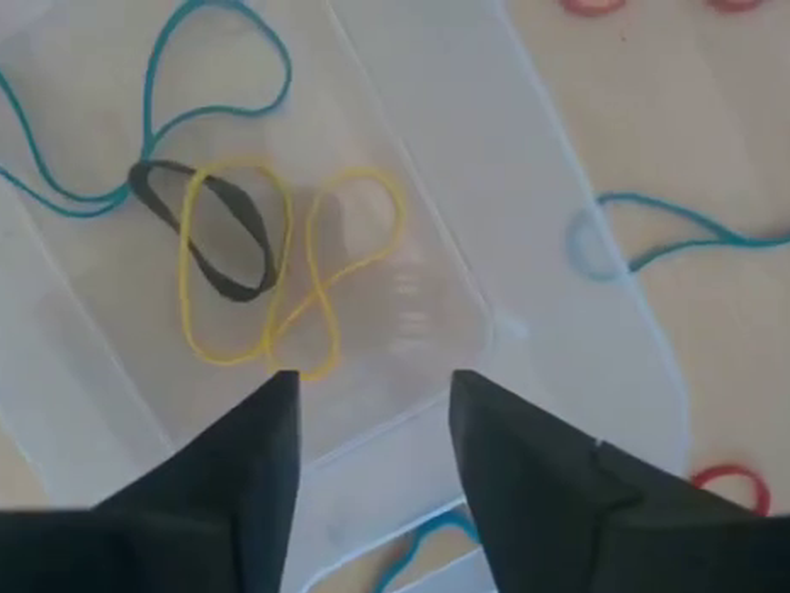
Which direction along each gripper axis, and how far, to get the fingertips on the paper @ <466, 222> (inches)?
I can't find the paper in this picture.
What forward distance along the gripper's pointing direction separates the fingertips from the bin @ <485, 203> (inches)?
3.4 inches
